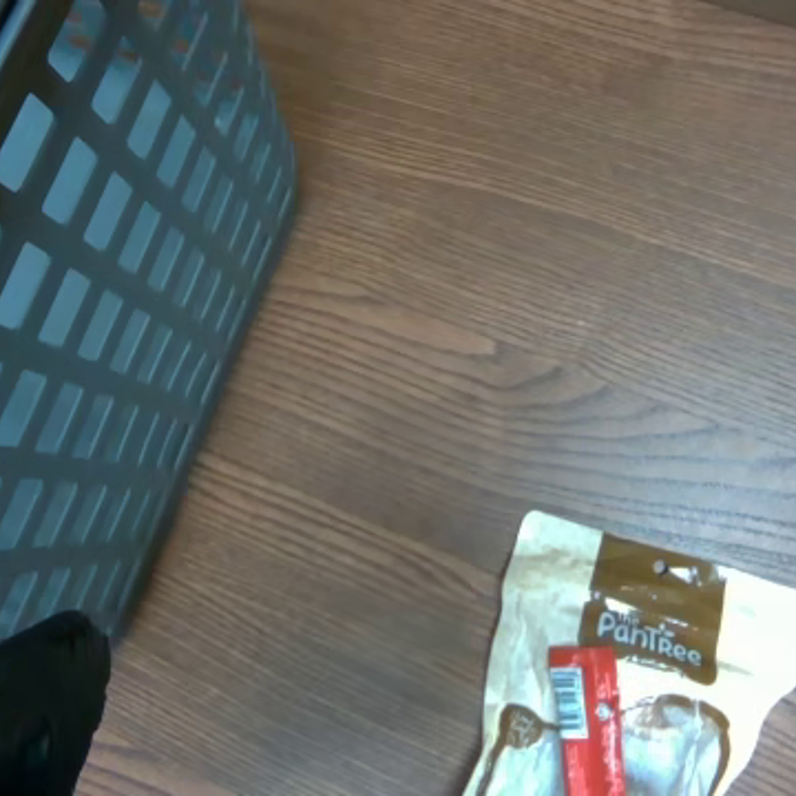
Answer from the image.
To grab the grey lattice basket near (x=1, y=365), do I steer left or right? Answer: left
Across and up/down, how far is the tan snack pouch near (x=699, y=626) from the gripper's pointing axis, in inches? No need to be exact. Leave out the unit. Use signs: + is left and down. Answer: (-5, 8)
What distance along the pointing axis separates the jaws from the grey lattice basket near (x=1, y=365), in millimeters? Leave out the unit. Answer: 127
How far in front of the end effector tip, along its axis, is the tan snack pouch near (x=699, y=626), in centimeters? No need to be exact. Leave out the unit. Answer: 21
